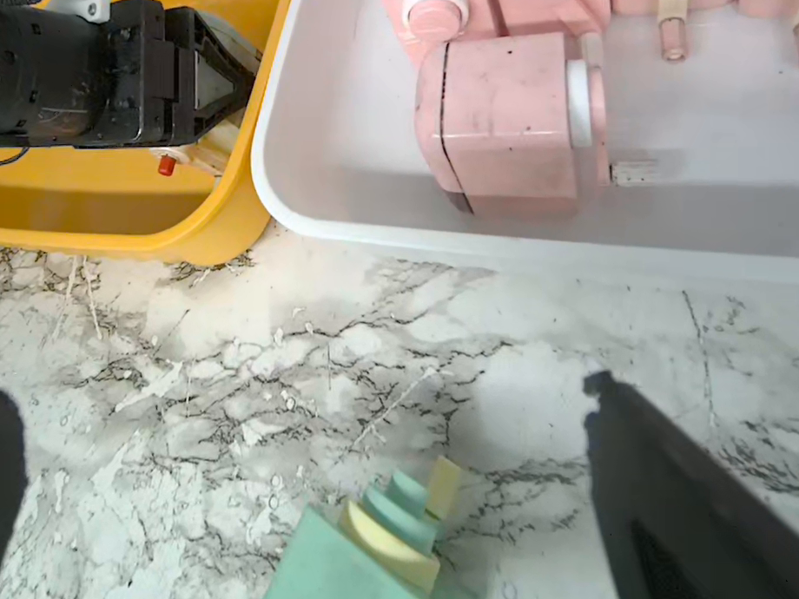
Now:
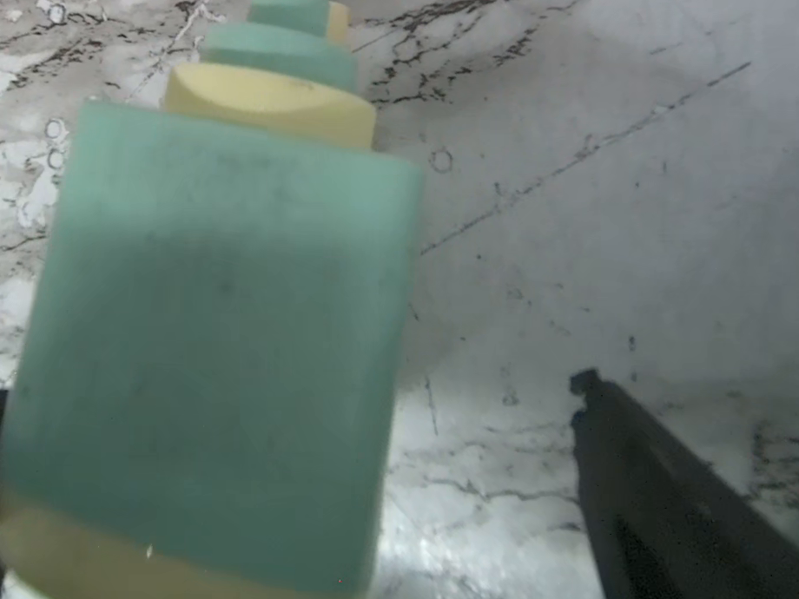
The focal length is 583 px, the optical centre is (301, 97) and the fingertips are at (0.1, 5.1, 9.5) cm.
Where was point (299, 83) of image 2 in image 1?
[400, 544]
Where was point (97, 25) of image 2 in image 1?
[311, 418]
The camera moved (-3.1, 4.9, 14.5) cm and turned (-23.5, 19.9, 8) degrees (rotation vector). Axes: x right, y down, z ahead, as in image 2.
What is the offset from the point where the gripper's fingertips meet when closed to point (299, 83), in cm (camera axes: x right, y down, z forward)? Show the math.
Match in image 1: (400, 544)
Lens distortion: small, but non-square pixels can throw off triangulation
Depth by eye ≈ 8.7 cm
Right of the camera = (x - centre x) * depth / focal length = (299 - 301) * 8.7 / 583 = 0.0 cm
Down from the camera = (y - centre y) * depth / focal length = (83 - 97) * 8.7 / 583 = -0.2 cm
From the fingertips = (right, down, depth) - fingertips = (0.0, -0.2, 8.7) - (0.1, 5.1, 9.5) = (-0.1, -5.3, -0.8) cm
Between the fingers? no
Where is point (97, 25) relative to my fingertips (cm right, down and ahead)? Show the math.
Match in image 1: (311, 418)
Lens distortion: small, but non-square pixels can throw off triangulation
Depth by eye ≈ 17.4 cm
Right of the camera = (x - centre x) * depth / focal length = (97 - 301) * 17.4 / 583 = -6.1 cm
Down from the camera = (y - centre y) * depth / focal length = (25 - 97) * 17.4 / 583 = -2.1 cm
From the fingertips = (right, down, depth) - fingertips = (-6.1, -2.1, 17.4) - (0.1, 5.1, 9.5) = (-6.2, -7.2, 7.9) cm
Between the fingers? no
